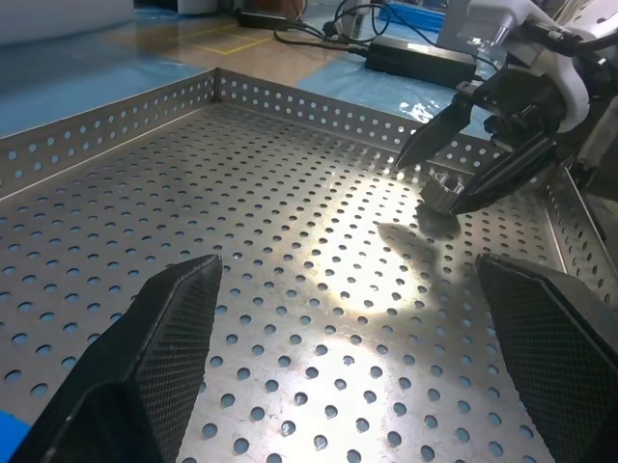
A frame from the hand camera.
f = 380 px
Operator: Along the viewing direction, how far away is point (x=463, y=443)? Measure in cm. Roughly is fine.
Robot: 16 centimetres
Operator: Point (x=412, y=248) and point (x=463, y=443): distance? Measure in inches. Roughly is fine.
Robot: 5 inches
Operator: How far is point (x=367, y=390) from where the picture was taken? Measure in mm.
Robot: 176 millimetres
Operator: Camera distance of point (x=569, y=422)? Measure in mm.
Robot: 66 millimetres
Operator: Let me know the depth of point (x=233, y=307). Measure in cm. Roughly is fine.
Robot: 21 centimetres
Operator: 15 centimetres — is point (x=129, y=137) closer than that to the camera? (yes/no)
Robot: no
